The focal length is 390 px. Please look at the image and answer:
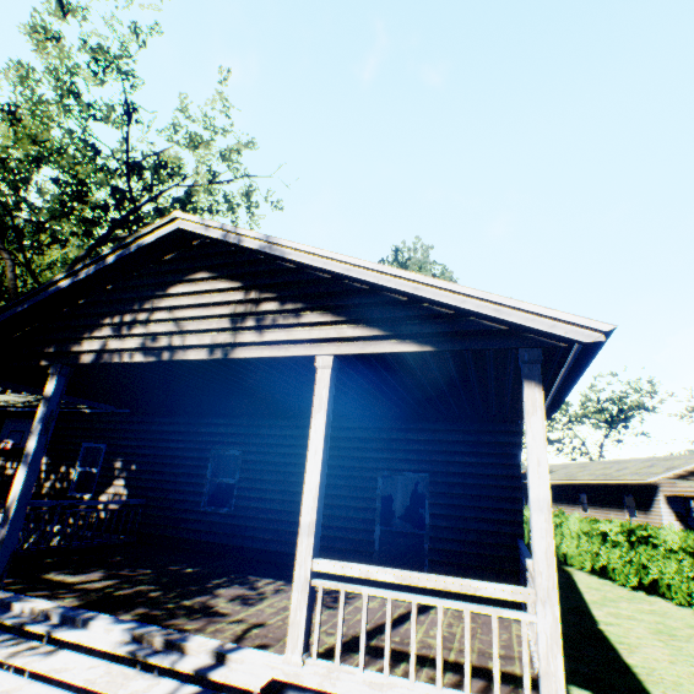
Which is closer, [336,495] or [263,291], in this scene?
[263,291]

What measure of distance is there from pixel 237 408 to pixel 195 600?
4443 millimetres

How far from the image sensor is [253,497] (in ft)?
33.7

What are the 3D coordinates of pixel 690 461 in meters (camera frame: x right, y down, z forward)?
(23.03, 7.69, 25.10)

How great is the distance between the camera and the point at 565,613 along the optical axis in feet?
33.5

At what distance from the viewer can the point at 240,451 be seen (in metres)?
10.9

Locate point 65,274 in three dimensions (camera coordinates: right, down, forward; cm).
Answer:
(-464, -120, 673)

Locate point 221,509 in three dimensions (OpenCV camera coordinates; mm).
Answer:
(-3332, 4341, 10530)

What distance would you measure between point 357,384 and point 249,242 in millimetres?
2763

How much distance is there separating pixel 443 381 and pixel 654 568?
13.2m

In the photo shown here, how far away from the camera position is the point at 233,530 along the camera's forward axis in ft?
33.4

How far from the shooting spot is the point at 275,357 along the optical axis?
5466 millimetres

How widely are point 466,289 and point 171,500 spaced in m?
10.5

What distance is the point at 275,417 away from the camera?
10.8 meters

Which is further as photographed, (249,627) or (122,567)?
(122,567)

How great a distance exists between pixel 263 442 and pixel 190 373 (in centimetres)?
454

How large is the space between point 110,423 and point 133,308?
7.86 meters

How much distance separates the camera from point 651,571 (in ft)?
41.4

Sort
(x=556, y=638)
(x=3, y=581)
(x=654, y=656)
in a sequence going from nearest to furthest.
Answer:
(x=556, y=638), (x=3, y=581), (x=654, y=656)

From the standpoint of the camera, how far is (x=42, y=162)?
15715 mm

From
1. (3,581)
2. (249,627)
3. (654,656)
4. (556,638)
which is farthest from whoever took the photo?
(654,656)

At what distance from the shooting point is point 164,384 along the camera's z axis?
7.79 metres

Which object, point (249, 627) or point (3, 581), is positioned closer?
point (249, 627)
